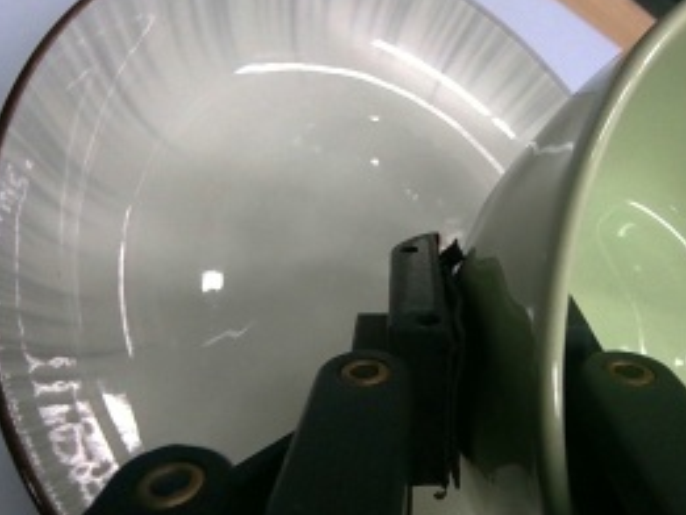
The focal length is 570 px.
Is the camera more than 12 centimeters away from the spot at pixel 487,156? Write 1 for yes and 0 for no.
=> 1
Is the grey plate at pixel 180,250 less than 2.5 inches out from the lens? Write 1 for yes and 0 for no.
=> 0
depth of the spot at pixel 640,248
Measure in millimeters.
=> 164
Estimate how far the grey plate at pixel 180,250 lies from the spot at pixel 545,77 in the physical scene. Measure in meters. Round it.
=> 0.13
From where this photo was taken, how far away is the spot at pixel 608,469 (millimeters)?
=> 58
